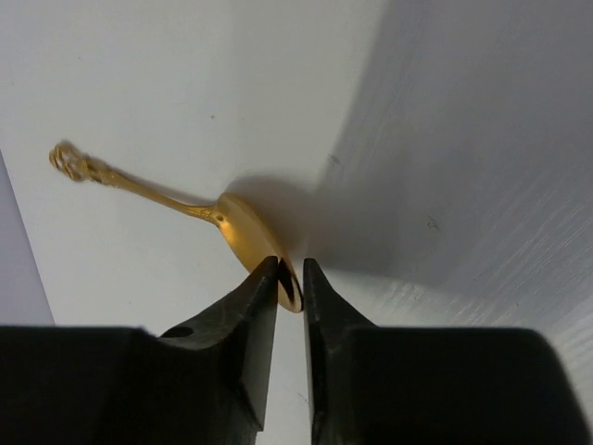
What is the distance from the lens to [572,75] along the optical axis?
0.271ft

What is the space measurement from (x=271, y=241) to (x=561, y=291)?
0.10m

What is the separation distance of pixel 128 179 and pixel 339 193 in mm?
130

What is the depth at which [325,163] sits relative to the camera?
0.13m

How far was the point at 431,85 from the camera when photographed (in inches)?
3.91

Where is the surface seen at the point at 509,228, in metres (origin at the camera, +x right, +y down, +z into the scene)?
(0.059, 0.002, 0.105)

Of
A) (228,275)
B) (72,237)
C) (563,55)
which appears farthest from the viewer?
(72,237)

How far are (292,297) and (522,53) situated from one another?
10.7 centimetres

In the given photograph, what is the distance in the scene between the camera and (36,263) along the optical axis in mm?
365

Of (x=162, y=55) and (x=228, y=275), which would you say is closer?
(x=162, y=55)

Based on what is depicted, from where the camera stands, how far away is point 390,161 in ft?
0.38

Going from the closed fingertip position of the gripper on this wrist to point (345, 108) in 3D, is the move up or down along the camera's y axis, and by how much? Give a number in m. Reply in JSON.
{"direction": "up", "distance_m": 0.054}

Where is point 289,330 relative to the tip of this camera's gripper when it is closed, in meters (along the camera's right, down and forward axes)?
(-0.002, 0.036, 0.034)

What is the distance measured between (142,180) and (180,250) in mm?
43

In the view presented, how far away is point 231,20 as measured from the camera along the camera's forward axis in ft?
0.40

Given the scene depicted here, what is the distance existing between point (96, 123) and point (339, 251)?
150 millimetres

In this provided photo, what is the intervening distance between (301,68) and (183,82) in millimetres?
57

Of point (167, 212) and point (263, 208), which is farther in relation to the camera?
point (167, 212)

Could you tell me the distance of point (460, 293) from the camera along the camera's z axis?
123 mm

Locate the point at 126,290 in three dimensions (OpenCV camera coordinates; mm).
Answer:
(-134, 53, 271)

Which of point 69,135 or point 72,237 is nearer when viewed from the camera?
point 69,135

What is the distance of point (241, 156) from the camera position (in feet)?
0.49

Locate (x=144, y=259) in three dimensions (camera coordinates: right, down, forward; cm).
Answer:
(-10.3, 2.5, 23.3)

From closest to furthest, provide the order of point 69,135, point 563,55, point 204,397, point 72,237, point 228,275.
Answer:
point 204,397 < point 563,55 < point 228,275 < point 69,135 < point 72,237

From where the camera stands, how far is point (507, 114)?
9.3 centimetres

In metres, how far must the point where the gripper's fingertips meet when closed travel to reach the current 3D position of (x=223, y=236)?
0.04

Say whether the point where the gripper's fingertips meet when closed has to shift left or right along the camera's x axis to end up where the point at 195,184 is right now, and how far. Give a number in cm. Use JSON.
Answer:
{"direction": "left", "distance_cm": 4.6}
